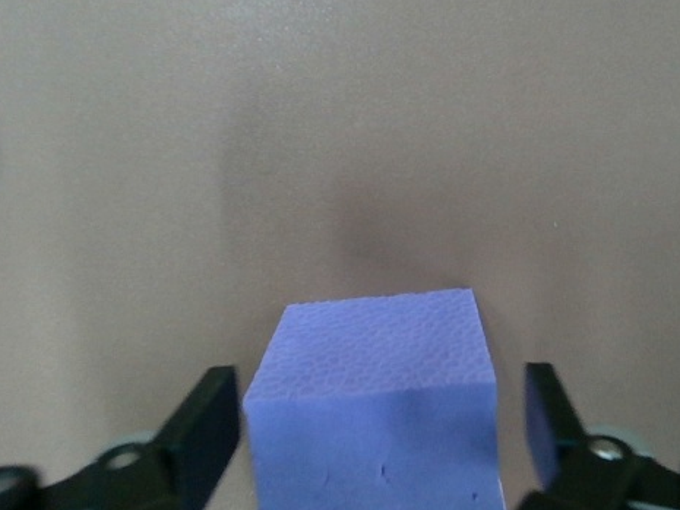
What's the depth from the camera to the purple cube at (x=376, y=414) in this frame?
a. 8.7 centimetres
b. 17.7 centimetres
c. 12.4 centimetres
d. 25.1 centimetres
c
